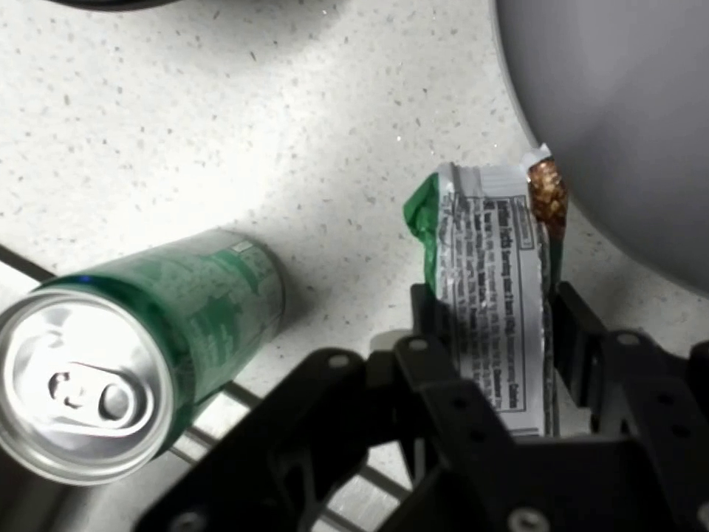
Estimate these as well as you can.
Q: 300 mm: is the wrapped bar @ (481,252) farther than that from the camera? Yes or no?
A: No.
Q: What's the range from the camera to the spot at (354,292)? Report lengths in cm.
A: 23.6 cm.
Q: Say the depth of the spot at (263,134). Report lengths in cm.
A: 23.0 cm.
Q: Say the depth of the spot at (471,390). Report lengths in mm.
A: 101 mm.
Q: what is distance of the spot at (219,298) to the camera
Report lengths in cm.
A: 17.7 cm.
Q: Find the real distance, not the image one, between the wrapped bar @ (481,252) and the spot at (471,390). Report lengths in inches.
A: 2.4 in.
